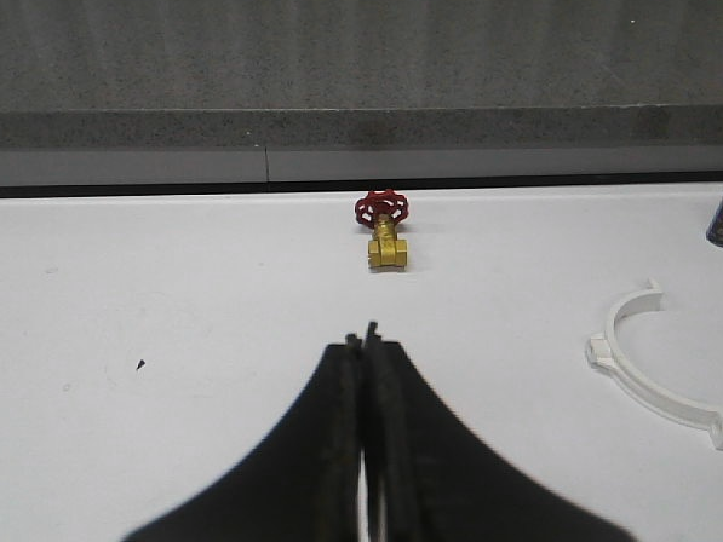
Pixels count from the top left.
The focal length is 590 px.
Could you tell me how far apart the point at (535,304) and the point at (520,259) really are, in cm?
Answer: 5.8 cm
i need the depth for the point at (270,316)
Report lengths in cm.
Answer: 49.1 cm
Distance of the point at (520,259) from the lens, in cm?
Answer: 54.8 cm
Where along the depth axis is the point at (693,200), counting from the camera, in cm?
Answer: 62.2 cm
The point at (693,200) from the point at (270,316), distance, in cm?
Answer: 45.4 cm
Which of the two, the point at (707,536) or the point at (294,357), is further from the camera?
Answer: the point at (294,357)
